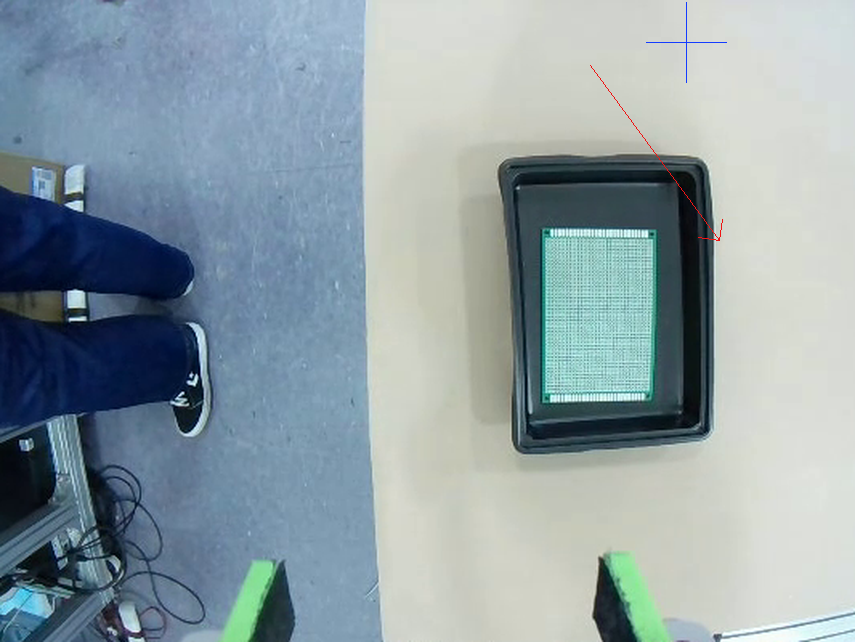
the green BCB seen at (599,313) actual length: 12.0 cm
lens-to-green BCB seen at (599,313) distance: 38.3 cm
